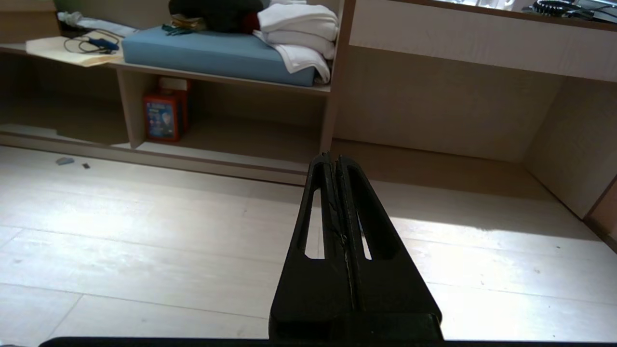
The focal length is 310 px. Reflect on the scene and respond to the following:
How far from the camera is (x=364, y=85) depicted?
1.649 meters

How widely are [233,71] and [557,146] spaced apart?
1612 millimetres

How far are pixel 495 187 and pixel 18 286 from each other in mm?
1851

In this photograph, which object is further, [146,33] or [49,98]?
[49,98]

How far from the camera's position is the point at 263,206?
120.4 cm

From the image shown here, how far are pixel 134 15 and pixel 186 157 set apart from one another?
802mm

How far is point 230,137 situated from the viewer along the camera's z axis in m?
1.500

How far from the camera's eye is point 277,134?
158.9 cm

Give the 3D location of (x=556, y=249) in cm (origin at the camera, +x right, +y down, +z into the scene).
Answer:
(95.9, 29.6, 118.4)

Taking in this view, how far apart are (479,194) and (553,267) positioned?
1.443 feet

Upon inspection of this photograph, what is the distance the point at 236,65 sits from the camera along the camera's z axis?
1.140m

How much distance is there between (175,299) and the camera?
0.829 metres

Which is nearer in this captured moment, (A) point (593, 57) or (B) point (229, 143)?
(A) point (593, 57)

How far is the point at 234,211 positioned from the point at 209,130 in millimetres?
556

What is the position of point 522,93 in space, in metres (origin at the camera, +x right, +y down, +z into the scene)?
(1.122, -0.419, 1.613)

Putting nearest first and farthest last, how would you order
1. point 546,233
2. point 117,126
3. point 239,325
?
point 239,325
point 546,233
point 117,126

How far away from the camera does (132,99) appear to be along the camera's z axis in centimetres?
124.5

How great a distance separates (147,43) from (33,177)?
68.4 centimetres

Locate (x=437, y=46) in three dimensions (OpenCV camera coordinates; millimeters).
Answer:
(438, -432, 1050)

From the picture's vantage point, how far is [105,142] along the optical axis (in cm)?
132.3

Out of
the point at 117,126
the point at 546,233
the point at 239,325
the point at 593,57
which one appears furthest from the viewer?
the point at 117,126

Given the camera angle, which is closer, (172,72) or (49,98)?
(172,72)

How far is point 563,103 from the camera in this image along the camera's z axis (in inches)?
60.88
